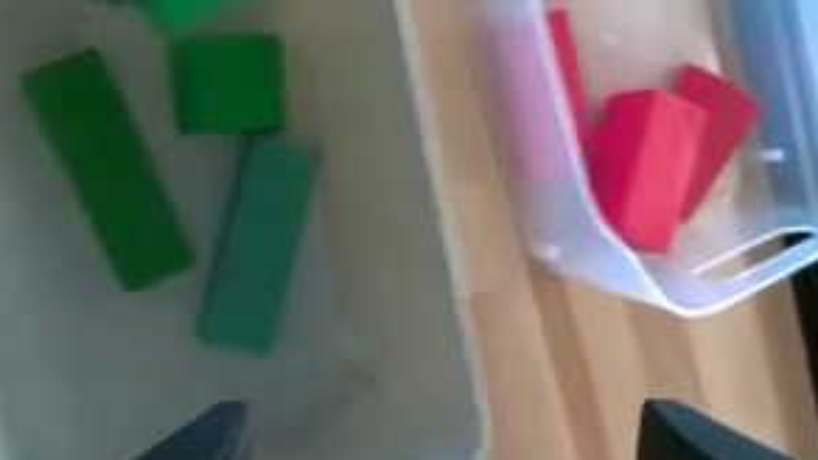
[request] What distance separates the white tray at column 88, row 374 from the camera?
Options: 116 mm | 504 mm | 308 mm | 189 mm
[reply] 308 mm
[request] how far is it the white tray at column 88, row 374 to the green cube at column 68, row 88
Options: 186 mm | 49 mm | 363 mm | 95 mm
[reply] 95 mm
[request] Give me the depth of the green cube at column 68, row 88.
Options: 288 mm | 426 mm
[reply] 288 mm
[request] Is the green cube at column 68, row 88 small enough across to fit a 40 mm opening?
Options: Yes | No
[reply] Yes
[request] real length of the green cube at column 68, row 88?
Options: 46 mm | 125 mm | 205 mm | 76 mm
[reply] 76 mm
